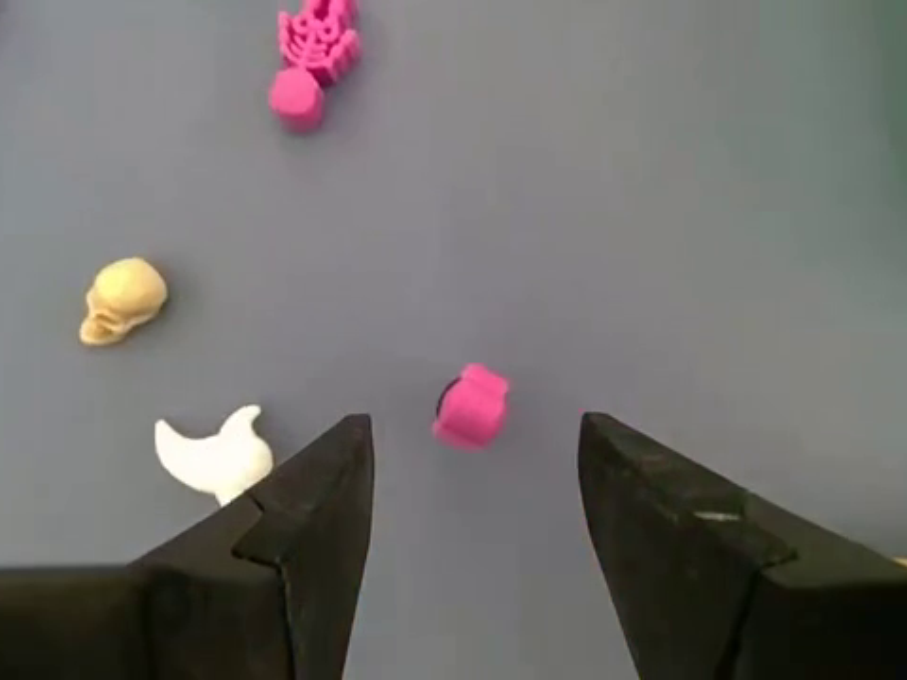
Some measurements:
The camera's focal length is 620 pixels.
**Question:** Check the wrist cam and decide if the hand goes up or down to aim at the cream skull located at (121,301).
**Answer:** Up from the camera's view.

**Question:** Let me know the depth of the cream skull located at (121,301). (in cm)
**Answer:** The camera is 14.4 cm from the cream skull located at (121,301).

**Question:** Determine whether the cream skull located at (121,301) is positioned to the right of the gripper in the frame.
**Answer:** No

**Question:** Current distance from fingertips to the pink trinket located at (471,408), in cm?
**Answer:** Close to 1.0 cm.

